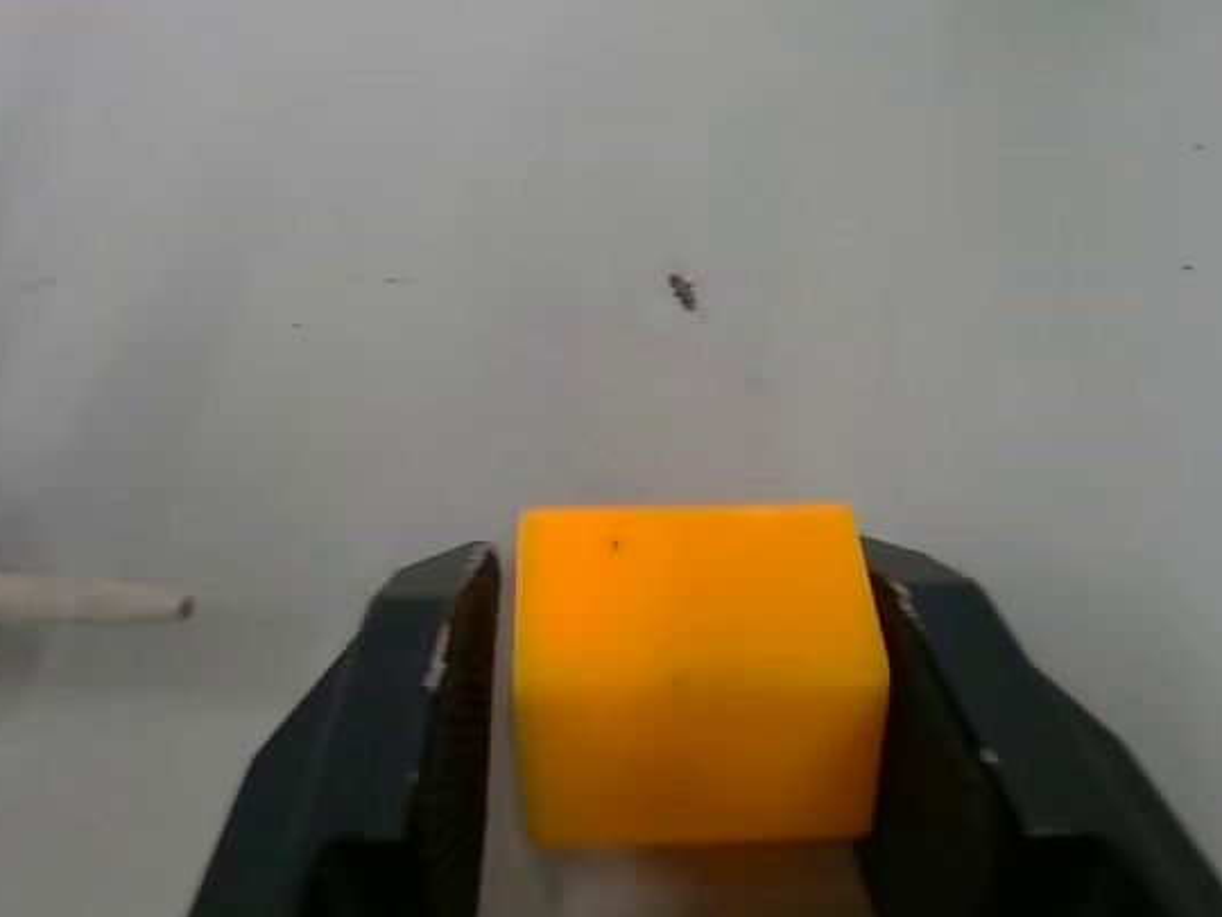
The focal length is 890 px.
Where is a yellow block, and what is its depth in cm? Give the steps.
Pixel: (700, 666)
Opposite edges: (512, 681), (887, 673)
Apparent size = √((887 − 512)² + (681 − 673)²) = 375 px
Real size ≈ 3.1 cm
Distance = focal length × real size / apparent size = 890 × 3.1 / 375 = 7.4 cm
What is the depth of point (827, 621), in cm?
7.5
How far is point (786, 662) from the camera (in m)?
0.07
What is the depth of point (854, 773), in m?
0.07
